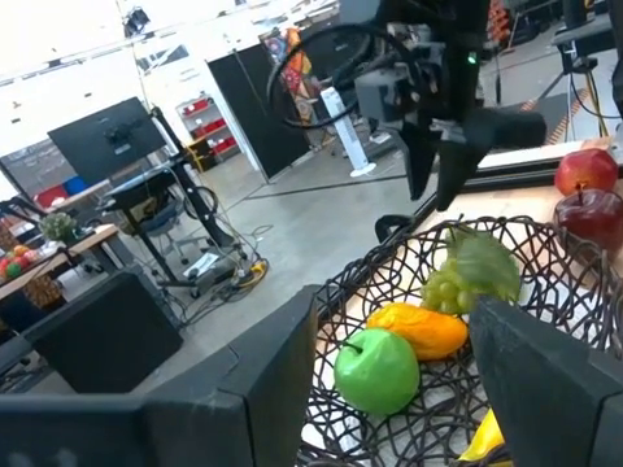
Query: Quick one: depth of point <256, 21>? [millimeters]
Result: 5603 millimeters.
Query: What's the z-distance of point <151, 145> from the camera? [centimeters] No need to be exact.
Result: 319 centimeters.
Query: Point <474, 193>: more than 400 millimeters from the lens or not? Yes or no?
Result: Yes.
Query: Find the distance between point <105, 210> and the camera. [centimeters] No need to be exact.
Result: 322 centimeters.
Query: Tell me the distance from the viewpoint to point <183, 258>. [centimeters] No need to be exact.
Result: 382 centimeters.
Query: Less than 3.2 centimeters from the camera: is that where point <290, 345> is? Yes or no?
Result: No.
